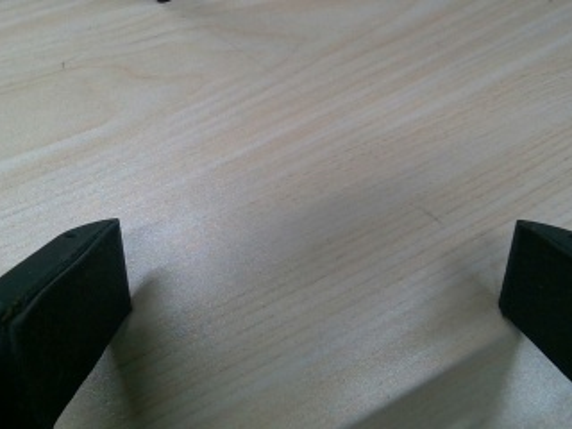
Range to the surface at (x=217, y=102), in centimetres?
16.8 centimetres.
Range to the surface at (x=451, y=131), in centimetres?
16.4 centimetres.
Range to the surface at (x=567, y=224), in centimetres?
14.5 centimetres.
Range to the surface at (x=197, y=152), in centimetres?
15.6 centimetres.
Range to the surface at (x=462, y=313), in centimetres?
12.9 centimetres.
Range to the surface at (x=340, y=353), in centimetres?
12.2 centimetres.
